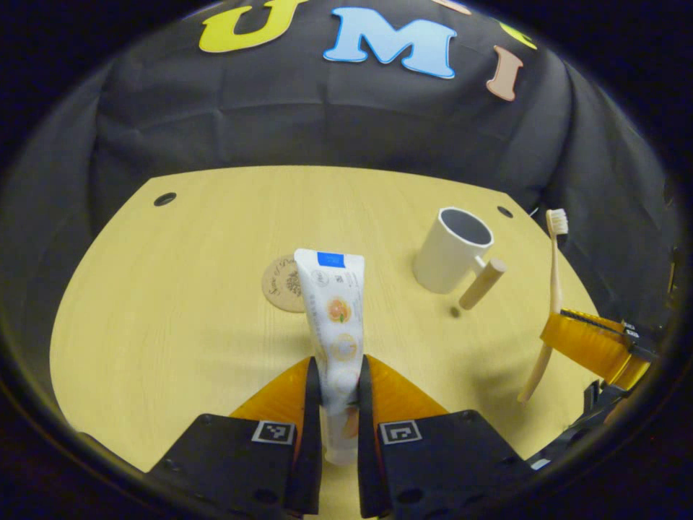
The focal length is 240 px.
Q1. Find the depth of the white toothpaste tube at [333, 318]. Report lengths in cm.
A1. Its depth is about 10.7 cm.

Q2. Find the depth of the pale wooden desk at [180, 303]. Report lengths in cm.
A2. Its depth is about 23.4 cm.

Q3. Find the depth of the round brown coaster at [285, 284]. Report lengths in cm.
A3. Its depth is about 28.1 cm.

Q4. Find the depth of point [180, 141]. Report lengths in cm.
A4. Its depth is about 45.8 cm.

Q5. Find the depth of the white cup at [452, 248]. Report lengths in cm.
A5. Its depth is about 25.5 cm.

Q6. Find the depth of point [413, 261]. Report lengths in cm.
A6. Its depth is about 34.4 cm.

